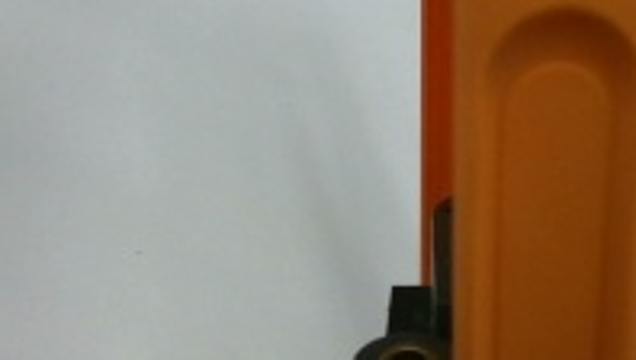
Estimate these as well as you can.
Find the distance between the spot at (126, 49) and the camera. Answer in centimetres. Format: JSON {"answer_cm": 34.4}
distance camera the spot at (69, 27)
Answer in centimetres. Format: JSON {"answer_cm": 34.6}
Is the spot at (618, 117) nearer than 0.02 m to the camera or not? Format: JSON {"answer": false}
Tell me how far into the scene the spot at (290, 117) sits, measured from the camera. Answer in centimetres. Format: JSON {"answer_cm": 33.7}
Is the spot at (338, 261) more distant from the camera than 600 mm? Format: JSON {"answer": false}
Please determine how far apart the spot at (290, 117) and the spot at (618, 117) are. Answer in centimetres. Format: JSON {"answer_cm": 29.8}
